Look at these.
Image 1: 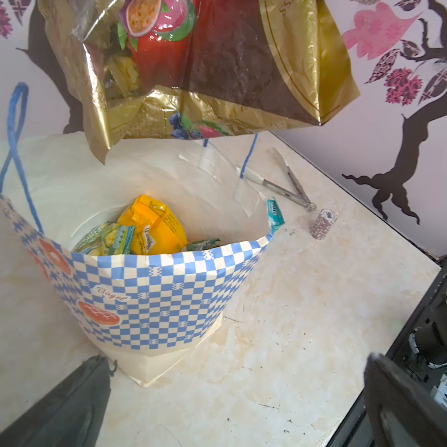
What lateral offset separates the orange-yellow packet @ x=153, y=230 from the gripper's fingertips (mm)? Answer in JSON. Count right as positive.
{"right_mm": -138}
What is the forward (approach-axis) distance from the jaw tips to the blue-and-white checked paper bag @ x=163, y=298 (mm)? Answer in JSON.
{"estimate_mm": 145}
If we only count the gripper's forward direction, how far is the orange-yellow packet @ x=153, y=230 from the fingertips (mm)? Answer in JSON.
{"estimate_mm": 346}
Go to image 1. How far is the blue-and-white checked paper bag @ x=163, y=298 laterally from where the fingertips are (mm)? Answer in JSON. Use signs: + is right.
{"right_mm": -71}
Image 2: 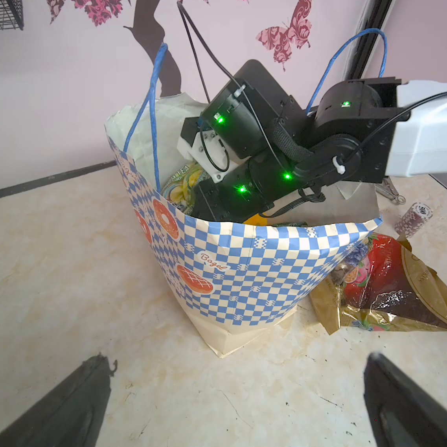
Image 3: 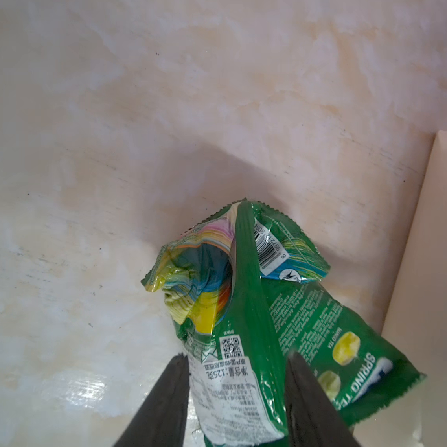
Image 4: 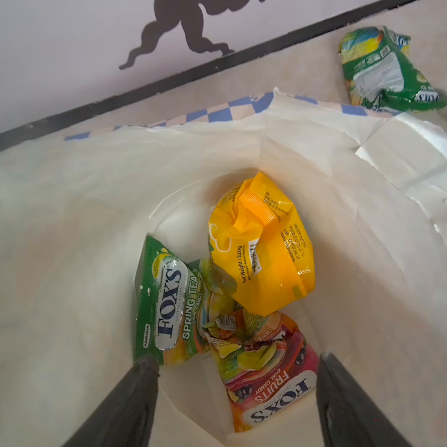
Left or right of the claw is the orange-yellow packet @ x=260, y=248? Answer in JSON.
{"estimate": "right"}
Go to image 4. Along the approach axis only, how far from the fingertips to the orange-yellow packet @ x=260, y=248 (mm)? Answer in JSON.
{"estimate_mm": 172}
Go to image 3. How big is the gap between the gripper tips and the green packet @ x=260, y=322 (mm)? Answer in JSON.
{"estimate_mm": 27}
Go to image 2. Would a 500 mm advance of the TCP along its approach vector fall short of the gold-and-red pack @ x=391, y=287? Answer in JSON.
{"estimate": false}
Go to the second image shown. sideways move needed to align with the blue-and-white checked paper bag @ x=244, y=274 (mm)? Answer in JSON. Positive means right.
{"right_mm": 13}
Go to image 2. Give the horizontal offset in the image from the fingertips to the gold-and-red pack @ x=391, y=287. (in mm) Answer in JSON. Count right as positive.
{"right_mm": 263}
